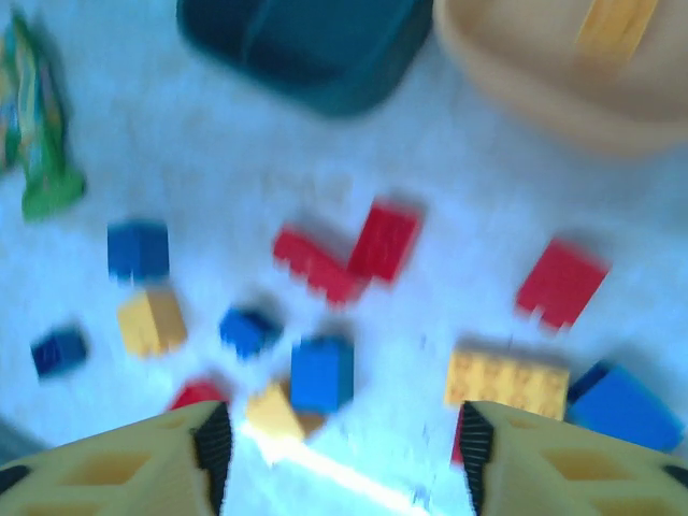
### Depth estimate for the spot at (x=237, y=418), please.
The distance from the camera to the spot at (x=237, y=418) is 30.9 cm.

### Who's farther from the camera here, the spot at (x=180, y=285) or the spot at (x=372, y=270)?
Comparing how far the spot at (x=180, y=285) and the spot at (x=372, y=270) are from the camera, the farther is the spot at (x=180, y=285).

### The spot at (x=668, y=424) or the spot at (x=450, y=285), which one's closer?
Weighing the spot at (x=450, y=285) against the spot at (x=668, y=424) for camera distance, the nearer is the spot at (x=668, y=424).

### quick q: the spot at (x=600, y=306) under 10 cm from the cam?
No

